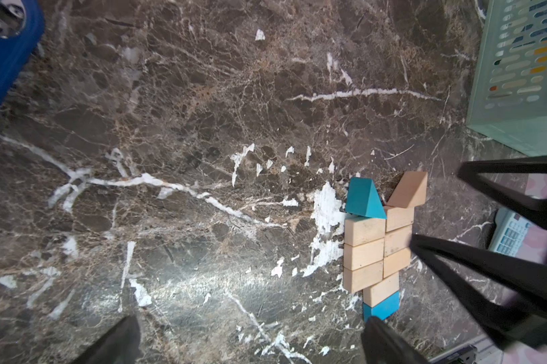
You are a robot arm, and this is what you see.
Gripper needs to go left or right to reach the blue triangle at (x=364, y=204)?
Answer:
right
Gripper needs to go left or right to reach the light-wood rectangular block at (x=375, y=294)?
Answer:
right
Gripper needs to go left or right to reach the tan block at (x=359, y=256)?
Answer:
right
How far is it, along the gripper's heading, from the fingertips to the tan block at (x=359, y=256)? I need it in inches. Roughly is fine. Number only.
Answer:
6
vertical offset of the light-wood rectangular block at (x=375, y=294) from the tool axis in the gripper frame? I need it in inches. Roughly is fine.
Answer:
down 6
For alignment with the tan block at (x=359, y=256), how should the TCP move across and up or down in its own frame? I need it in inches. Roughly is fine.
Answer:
right 5, then down 4
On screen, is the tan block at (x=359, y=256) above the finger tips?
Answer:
yes
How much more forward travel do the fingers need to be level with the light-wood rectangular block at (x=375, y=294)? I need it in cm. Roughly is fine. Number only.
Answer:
16
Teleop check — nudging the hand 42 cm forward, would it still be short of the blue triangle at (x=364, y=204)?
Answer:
no
